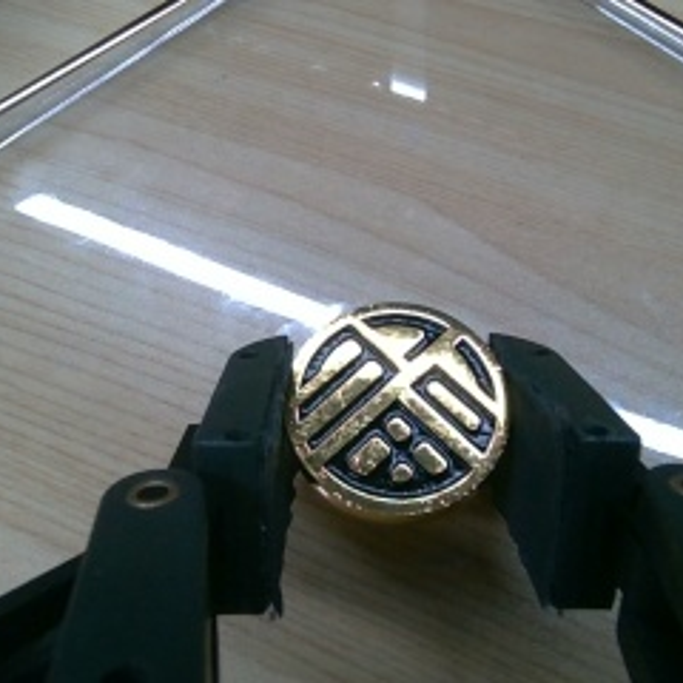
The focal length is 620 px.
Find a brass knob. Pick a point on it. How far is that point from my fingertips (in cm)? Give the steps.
Where the fingertips would meet: pixel (386, 377), depth ≈ 11.2 cm
Brass knob: pixel (399, 388), depth ≈ 8.7 cm
Ahead = object depth - fingertip depth = 8.7 - 11.2 = -2.5 cm
Right of the fingertips ≈ 0.0 cm
Down from the fingertips ≈ 0.0 cm
Straight-line distance = √(ahead² + right² + down²) = √((-2.5)² + 0.0² + 0.0²) = 2.5 cm
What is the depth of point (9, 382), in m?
0.13
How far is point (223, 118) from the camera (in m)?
0.15
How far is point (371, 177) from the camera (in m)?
0.14
